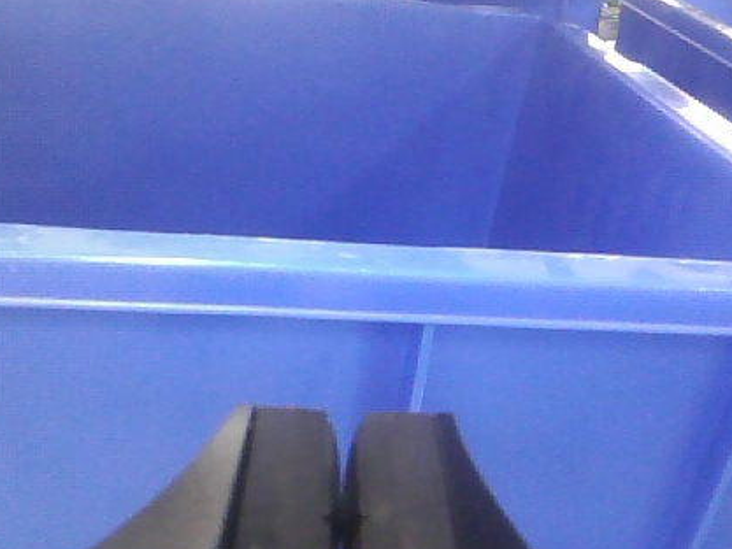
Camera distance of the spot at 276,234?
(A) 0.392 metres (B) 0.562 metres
B
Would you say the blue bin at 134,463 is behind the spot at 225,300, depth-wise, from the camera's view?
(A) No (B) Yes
B
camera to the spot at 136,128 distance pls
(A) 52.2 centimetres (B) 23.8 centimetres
A
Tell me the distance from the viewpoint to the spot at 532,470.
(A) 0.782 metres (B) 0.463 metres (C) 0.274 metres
C
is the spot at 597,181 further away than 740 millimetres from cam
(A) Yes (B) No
B
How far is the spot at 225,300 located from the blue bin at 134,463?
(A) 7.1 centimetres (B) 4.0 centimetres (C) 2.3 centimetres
A
